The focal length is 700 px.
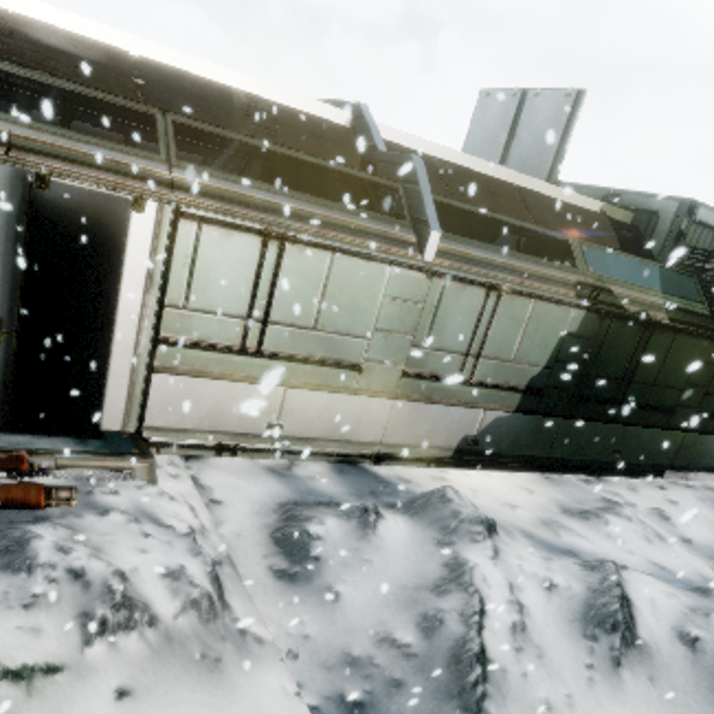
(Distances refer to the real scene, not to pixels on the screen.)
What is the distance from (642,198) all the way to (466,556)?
11.0 meters

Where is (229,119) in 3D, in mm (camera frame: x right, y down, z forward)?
(-1796, -3141, 10312)

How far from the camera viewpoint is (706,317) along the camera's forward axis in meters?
14.3

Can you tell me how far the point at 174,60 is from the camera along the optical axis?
34.6ft

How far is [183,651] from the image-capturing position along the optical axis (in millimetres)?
5281

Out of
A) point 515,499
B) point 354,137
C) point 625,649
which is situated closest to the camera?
point 625,649

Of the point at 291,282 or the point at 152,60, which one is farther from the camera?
the point at 152,60

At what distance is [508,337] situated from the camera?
11094mm

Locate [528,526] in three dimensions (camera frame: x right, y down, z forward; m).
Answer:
(2.37, 2.40, 9.81)

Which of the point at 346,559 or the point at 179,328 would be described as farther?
the point at 179,328

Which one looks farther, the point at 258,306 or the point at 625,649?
the point at 258,306

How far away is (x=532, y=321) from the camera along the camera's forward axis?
11257 millimetres

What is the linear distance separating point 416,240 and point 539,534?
14.4ft

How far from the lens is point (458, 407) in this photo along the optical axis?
10997 millimetres

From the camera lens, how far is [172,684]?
16.4 ft

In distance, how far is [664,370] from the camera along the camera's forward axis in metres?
13.4

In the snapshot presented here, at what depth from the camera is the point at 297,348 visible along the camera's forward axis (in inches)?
362

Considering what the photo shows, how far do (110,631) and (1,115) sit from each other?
5.39m

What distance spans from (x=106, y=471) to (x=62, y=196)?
2.88m

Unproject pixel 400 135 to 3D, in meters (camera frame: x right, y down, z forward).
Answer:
(0.66, -3.55, 12.78)

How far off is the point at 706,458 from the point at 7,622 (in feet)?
46.8

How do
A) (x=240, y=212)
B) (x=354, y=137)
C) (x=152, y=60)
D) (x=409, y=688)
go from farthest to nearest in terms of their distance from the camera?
1. (x=354, y=137)
2. (x=152, y=60)
3. (x=240, y=212)
4. (x=409, y=688)

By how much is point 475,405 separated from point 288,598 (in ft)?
17.3
